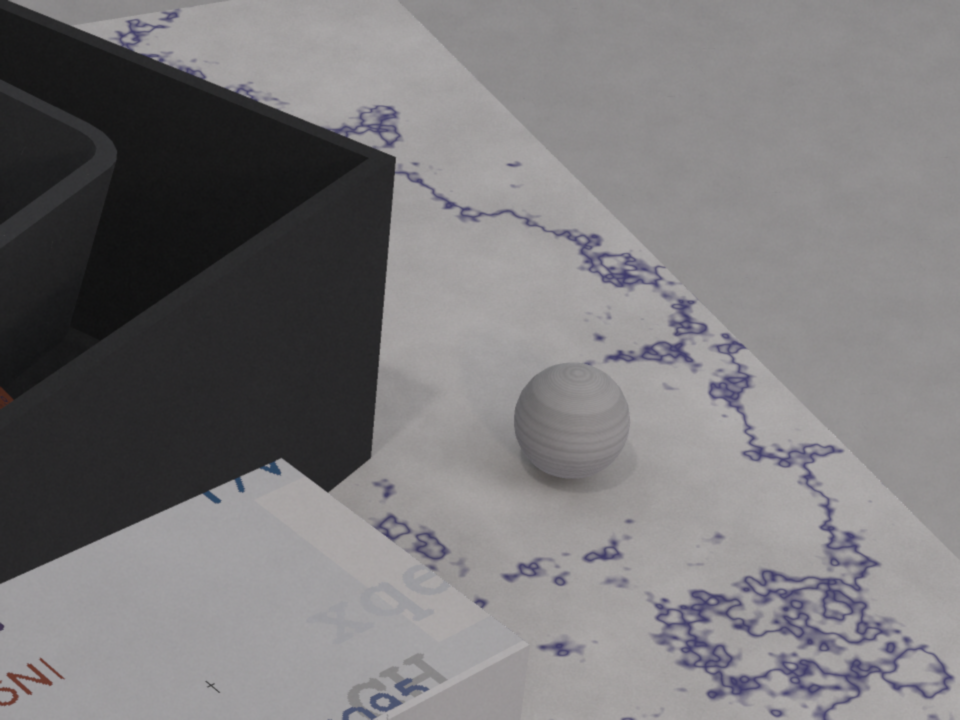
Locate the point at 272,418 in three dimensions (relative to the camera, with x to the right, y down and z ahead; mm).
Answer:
(-66, 19, 967)

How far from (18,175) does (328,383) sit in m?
0.12

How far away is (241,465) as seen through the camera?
96.1 cm

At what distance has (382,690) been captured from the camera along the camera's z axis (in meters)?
0.48

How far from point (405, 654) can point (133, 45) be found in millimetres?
813

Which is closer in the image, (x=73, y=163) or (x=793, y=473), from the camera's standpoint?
(x=73, y=163)

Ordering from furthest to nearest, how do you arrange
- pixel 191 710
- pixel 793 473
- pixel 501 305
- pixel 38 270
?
pixel 501 305, pixel 793 473, pixel 38 270, pixel 191 710

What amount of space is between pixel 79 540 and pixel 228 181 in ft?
0.55

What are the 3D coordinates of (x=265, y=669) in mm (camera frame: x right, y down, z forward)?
(-34, 49, 482)

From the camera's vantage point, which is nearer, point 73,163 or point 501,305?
point 73,163

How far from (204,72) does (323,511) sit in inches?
29.80

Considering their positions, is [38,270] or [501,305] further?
[501,305]

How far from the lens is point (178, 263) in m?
1.04

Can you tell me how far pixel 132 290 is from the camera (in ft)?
3.48

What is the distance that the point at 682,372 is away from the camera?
3.613 ft

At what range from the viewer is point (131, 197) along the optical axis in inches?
40.92

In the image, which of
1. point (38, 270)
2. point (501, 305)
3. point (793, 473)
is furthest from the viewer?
point (501, 305)

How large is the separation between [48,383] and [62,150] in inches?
5.05

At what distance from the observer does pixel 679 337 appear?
1.12 m

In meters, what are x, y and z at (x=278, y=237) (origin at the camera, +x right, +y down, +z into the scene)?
(-0.062, -0.038, 0.927)

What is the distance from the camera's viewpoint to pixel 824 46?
9.995 feet

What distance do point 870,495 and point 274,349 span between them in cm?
22.8

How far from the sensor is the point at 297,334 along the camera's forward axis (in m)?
0.96
